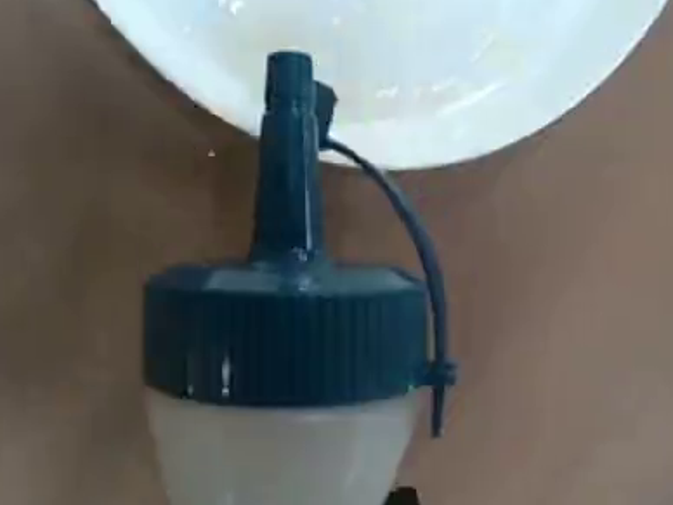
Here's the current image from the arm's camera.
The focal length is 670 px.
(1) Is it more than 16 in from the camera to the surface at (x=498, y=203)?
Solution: No
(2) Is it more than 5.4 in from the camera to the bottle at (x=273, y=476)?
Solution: No
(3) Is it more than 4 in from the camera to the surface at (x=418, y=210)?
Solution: Yes
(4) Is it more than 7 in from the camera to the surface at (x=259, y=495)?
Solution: No
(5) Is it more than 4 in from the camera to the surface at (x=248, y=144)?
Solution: Yes
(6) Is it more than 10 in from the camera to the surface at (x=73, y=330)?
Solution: No
